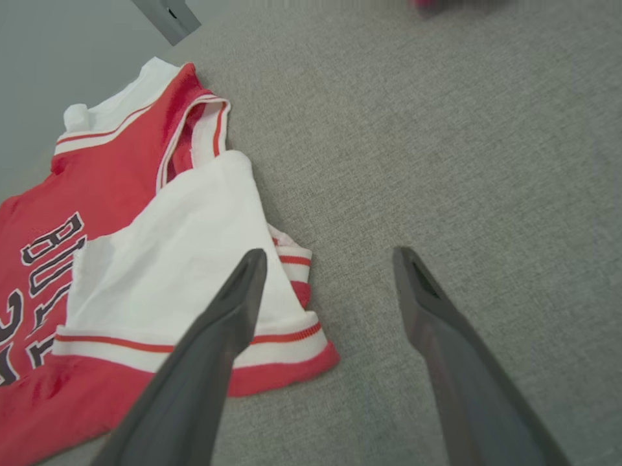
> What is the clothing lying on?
The clothing is lying on a plain gray surface.
> Next, the distance between the sleeve seen at column 175, row 259 and the surface at column 541, row 255. Round it.
About 7 inches.
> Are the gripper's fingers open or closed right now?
The gripper is open, with a clear gap between its two dark fingers.
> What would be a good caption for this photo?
A robot gripper reaches toward a red and white jersey lying on a gray surface.
